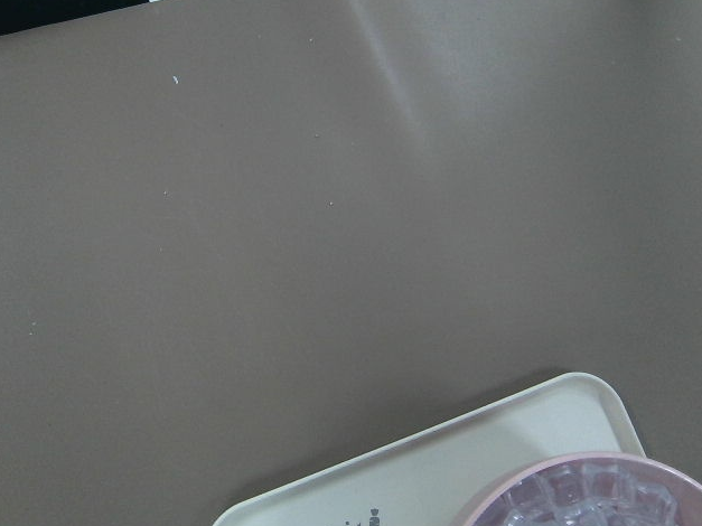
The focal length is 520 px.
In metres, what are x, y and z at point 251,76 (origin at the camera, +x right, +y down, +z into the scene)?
(-0.080, -0.149, 0.418)

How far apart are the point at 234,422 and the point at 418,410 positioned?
12.8 cm

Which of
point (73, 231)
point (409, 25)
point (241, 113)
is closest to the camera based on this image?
point (73, 231)

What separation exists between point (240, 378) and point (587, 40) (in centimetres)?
40.9

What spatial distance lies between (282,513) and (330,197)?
22.5 centimetres

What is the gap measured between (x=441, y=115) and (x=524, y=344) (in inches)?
7.61

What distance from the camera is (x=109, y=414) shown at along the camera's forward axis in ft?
1.15

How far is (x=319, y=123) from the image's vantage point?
0.41 m

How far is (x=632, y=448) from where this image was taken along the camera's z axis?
1.229ft

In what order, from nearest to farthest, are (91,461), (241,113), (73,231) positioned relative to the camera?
1. (91,461)
2. (73,231)
3. (241,113)

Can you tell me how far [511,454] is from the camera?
0.37m

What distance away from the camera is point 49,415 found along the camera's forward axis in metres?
0.35

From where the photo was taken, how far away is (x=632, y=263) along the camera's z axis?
413 millimetres

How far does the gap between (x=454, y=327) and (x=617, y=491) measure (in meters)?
0.14

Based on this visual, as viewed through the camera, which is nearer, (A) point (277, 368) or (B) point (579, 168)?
(A) point (277, 368)

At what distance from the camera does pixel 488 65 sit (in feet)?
1.45

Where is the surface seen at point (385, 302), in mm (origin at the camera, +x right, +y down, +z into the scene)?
(26, 30, 386)

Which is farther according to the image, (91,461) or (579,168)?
(579,168)

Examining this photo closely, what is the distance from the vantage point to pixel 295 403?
14.28 inches

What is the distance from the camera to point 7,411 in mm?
344

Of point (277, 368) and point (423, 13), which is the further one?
point (423, 13)

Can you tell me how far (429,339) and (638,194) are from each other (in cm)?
21.7

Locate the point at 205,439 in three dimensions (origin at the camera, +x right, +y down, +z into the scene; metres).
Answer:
(-0.098, 0.119, 0.352)
